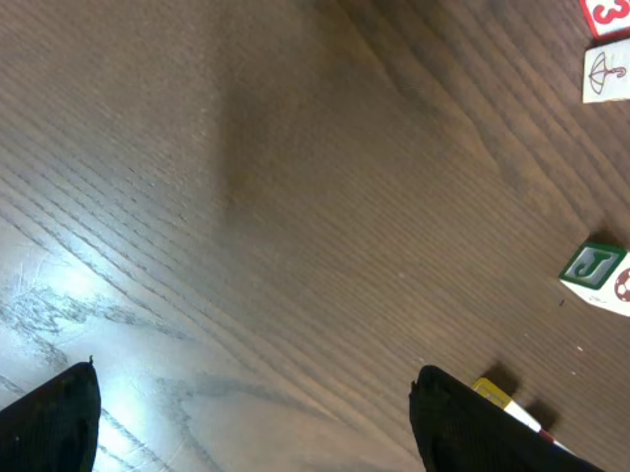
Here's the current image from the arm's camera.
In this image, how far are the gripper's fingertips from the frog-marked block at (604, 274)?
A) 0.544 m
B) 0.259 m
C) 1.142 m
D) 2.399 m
B
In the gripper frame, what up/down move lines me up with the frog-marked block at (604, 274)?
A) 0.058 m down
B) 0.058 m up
A
